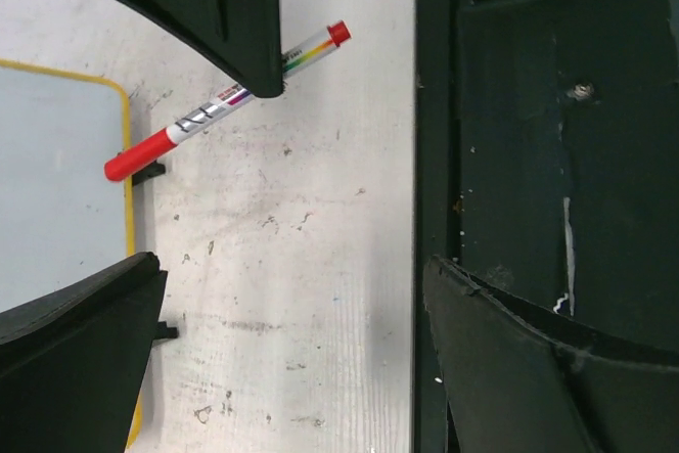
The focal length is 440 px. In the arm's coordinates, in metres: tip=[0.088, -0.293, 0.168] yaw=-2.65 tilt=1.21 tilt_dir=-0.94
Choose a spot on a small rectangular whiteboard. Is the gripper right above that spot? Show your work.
Small rectangular whiteboard: at (5, 217)
Going straight down, the gripper lands at: (382, 306)
Offset right in the picture ≈ -0.244 m
Offset up in the picture ≈ 0.058 m
Picture right, in the arm's axes = (cos(yaw), sin(yaw)) = (cos(-2.65), sin(-2.65)) = (-0.882, -0.472)
Picture up, in the arm's axes = (-sin(yaw), cos(yaw)) = (0.472, -0.882)
Move = offset right · picture right + offset up · picture up = -0.244 · (-0.882, -0.472) + 0.058 · (0.472, -0.882) = (0.243, 0.064) m
Goal = tip + move = (0.088, -0.293) + (0.243, 0.064) = (0.331, -0.229) m
Length of the move = √(0.243² + 0.064²) = 0.251 m
Lined up (within 0.02 m)? 0.251 ≥ 0.02, so no
